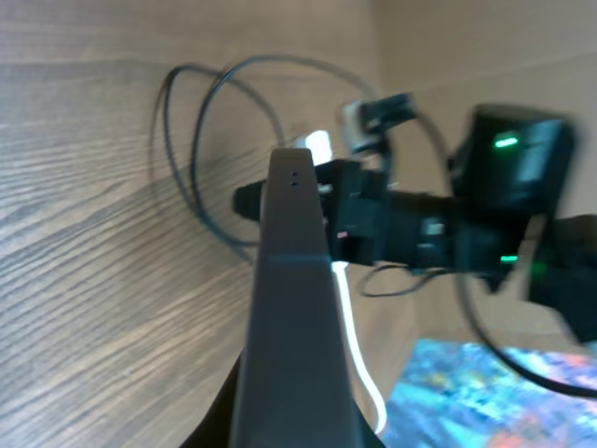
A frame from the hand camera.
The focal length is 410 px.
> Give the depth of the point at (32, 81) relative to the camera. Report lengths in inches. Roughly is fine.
It's about 11 in away.
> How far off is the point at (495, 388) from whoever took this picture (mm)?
The camera is 998 mm from the point at (495, 388).
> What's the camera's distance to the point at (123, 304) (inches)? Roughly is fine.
13 in.
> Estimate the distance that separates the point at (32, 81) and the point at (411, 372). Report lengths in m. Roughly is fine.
Best guess: 1.08 m.
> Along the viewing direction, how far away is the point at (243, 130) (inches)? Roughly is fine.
Maybe 19 in.
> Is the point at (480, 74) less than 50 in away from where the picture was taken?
Yes.
